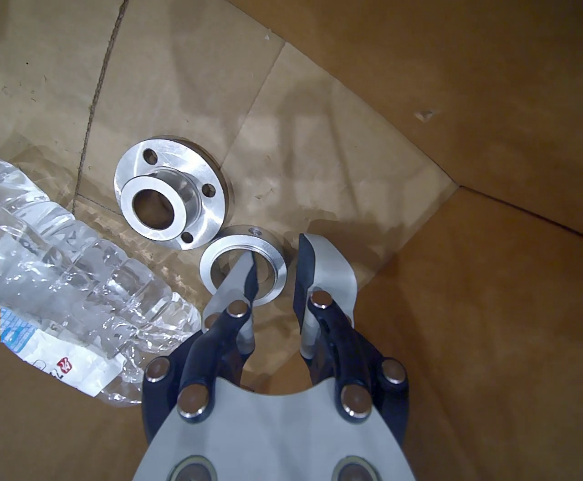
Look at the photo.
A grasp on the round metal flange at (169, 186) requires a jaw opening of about 4.8 cm.
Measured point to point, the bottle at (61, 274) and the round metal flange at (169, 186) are 6.3 cm apart.
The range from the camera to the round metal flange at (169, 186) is 9.5 cm.
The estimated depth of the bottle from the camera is 9.5 cm.
